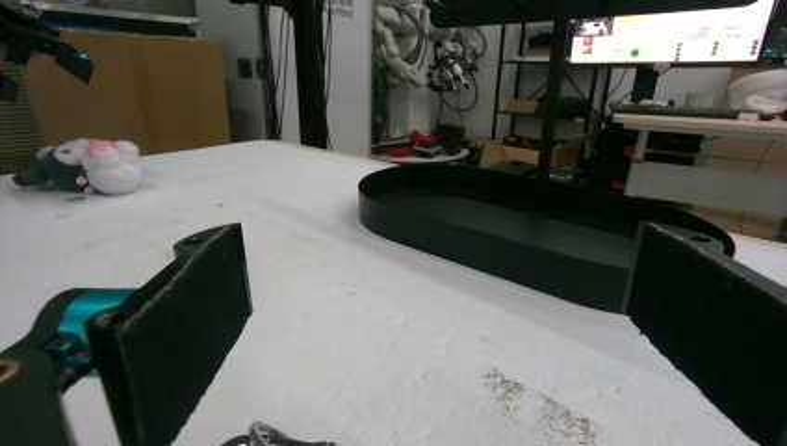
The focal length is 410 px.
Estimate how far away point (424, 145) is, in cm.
324.6
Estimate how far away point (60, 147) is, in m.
0.425
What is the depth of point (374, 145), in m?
3.221
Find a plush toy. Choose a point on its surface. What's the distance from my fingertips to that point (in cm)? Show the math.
Where the fingertips would meet: pixel (425, 246), depth ≈ 11.2 cm
Plush toy: pixel (91, 166), depth ≈ 41.2 cm
Ahead = object depth - fingertip depth = 41.2 - 11.2 = 30.0 cm
Right of the fingertips ≈ -31.9 cm
Down from the fingertips ≈ -6.4 cm
Total distance = √(ahead² + right² + down²) = √(30.0² + (-31.9)² + (-6.4)²) = 44.3 cm
